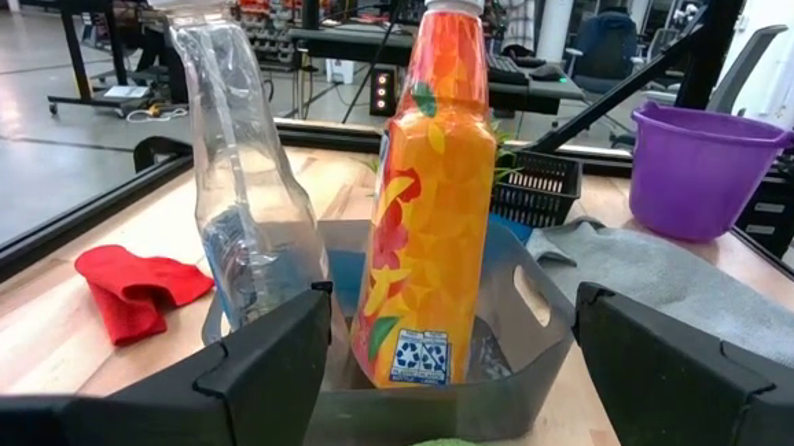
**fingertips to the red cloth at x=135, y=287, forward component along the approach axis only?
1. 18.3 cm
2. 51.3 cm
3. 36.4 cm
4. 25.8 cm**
1. 18.3 cm

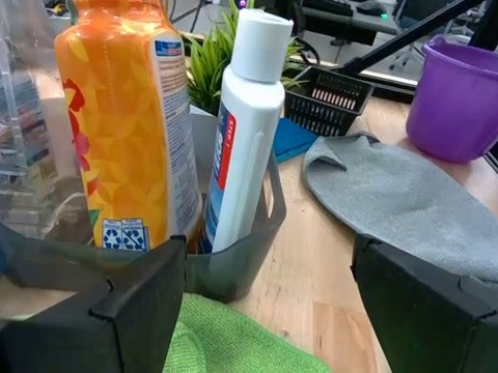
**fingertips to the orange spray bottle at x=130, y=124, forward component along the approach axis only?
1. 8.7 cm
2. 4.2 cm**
1. 8.7 cm

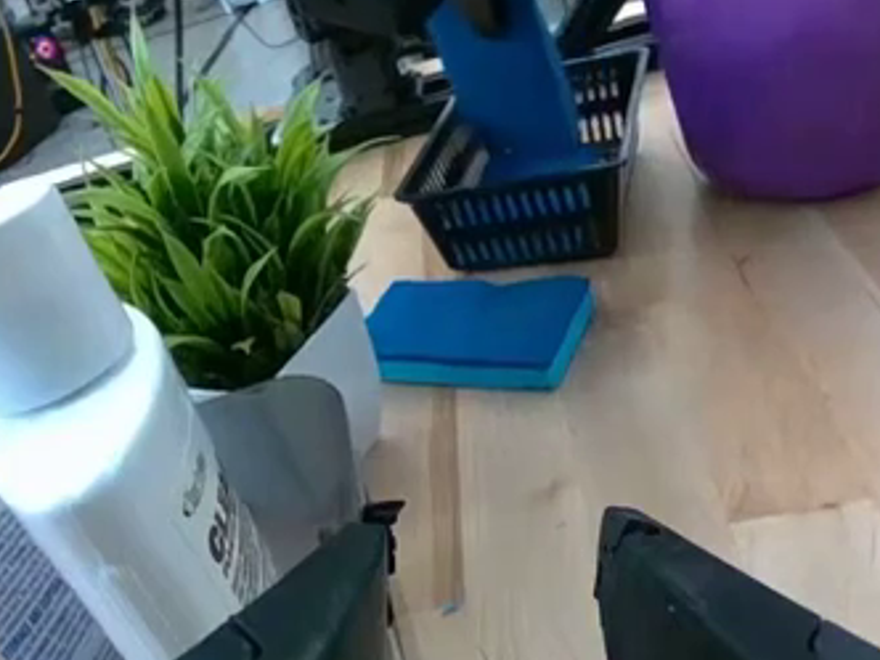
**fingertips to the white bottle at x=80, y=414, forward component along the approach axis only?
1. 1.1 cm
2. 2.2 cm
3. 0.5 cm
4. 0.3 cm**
2. 2.2 cm

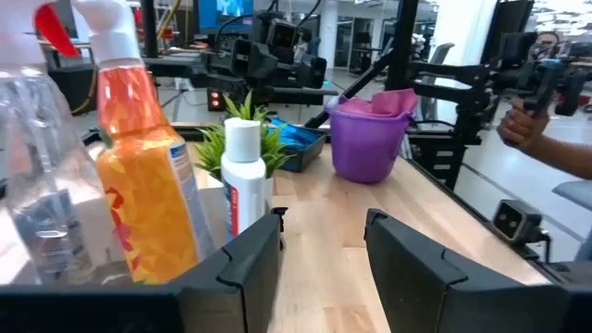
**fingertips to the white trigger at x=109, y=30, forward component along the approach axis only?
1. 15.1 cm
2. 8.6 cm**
1. 15.1 cm

